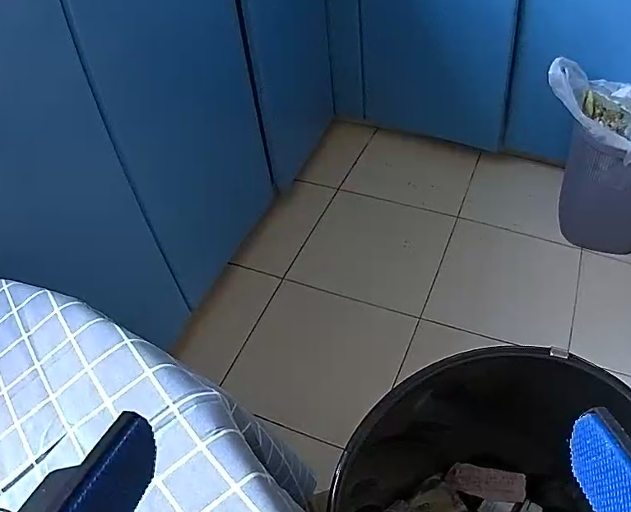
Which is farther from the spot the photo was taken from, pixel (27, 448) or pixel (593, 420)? pixel (27, 448)
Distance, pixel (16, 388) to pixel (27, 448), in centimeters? 4 centimeters
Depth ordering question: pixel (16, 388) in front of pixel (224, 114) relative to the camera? yes
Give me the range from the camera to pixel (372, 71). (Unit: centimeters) 120 centimeters
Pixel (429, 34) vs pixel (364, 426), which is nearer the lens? pixel (364, 426)
